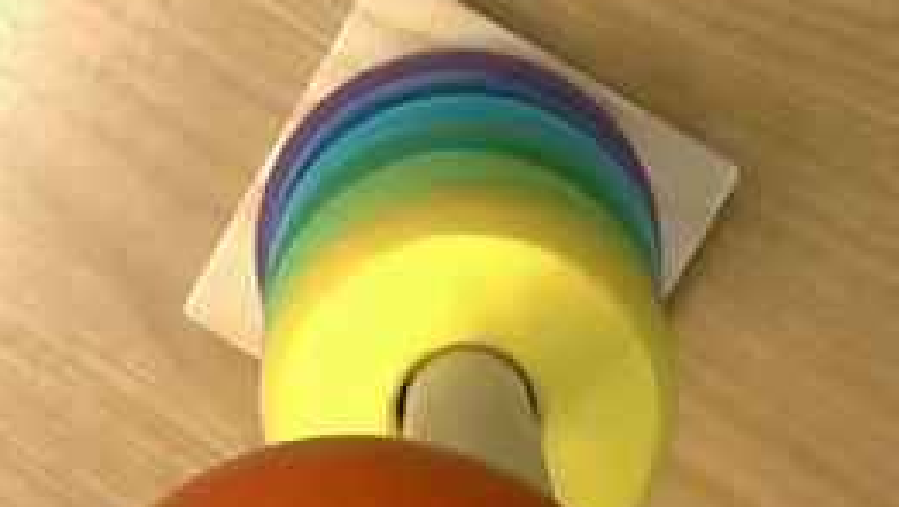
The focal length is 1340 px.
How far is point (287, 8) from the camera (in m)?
0.29
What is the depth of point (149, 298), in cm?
29.6
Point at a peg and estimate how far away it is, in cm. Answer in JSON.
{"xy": [470, 408], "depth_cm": 14.6}
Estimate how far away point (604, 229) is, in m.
0.17
